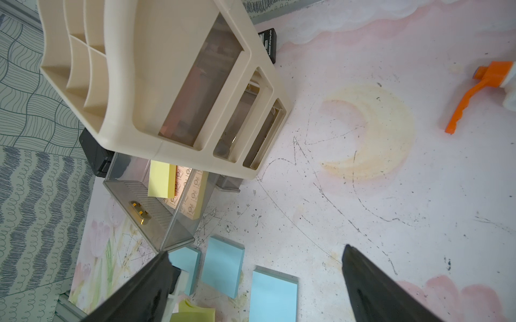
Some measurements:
the small black box near (267, 36) L/R of the jaws - right
end effector to the small black box near (267, 36) axial - 0.385 metres
Vertical end effector aim correction toward the small black box near (267, 36) (wrist cam) - up
